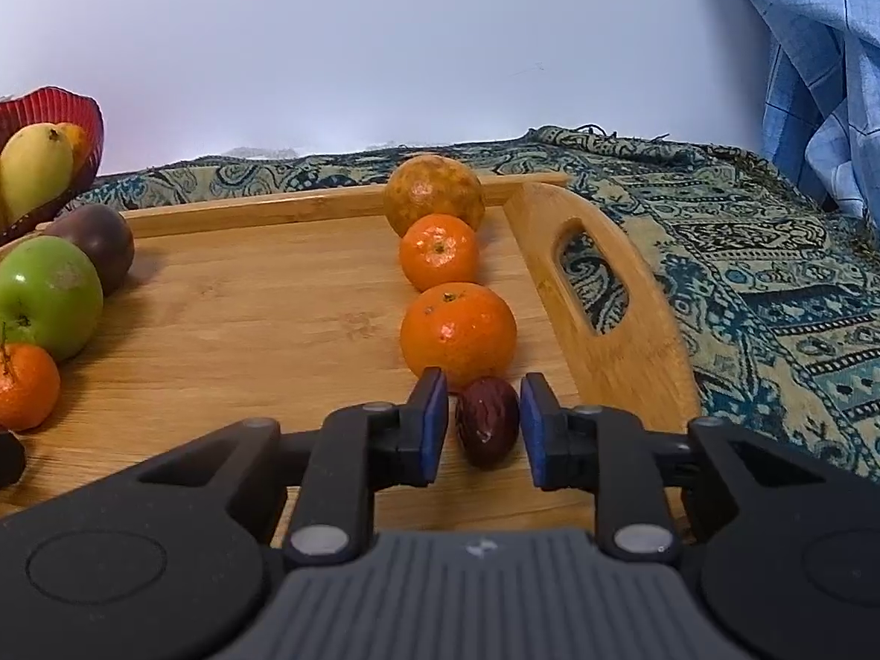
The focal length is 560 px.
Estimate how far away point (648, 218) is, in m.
0.355
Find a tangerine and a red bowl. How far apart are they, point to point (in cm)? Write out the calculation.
Tangerine: at (459, 329), depth ~ 18.5 cm
Red bowl: at (50, 103), depth ~ 43.3 cm
Offset in the image plane ~ 47.9 cm
Depth offset = 43.3 - 18.5 = 24.8 cm
Straight-line distance = sqrt(offset in the image plane**2 + depth offset**2) = sqrt(47.9**2 + 24.8**2) = 53.9 cm
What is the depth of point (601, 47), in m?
0.602
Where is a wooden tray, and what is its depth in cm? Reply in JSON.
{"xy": [260, 305], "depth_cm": 24.9}
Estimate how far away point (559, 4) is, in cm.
57.6
